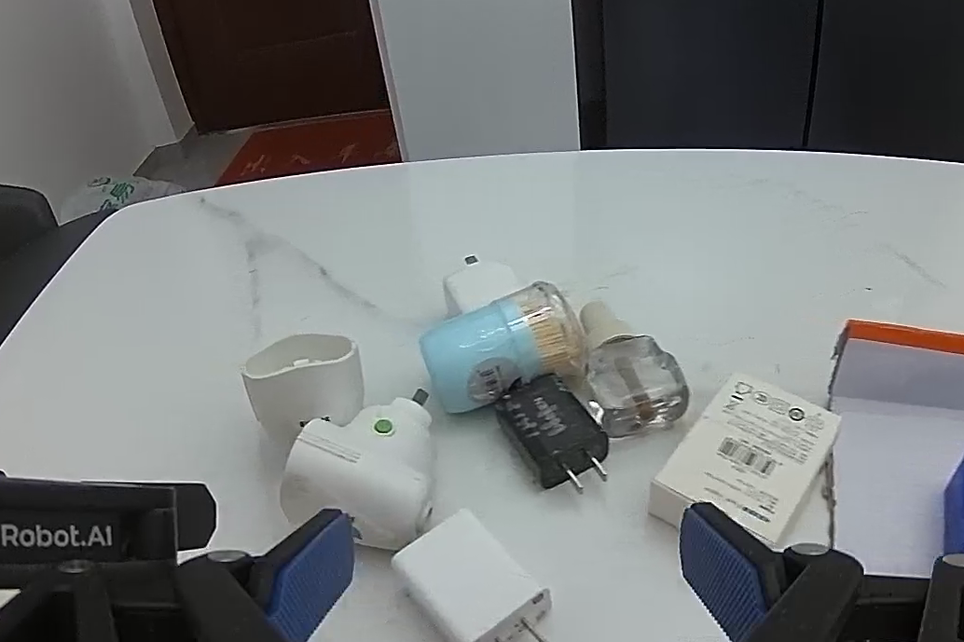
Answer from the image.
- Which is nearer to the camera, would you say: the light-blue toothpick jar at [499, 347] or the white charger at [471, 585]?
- The white charger is closest.
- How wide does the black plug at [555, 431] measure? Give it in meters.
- My estimate is 0.036 meters.
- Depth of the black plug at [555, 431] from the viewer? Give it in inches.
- The depth is 12.0 inches.
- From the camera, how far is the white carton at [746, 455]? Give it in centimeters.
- Its depth is about 27.8 centimeters.
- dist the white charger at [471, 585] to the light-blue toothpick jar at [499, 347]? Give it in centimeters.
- roughly 11.2 centimeters
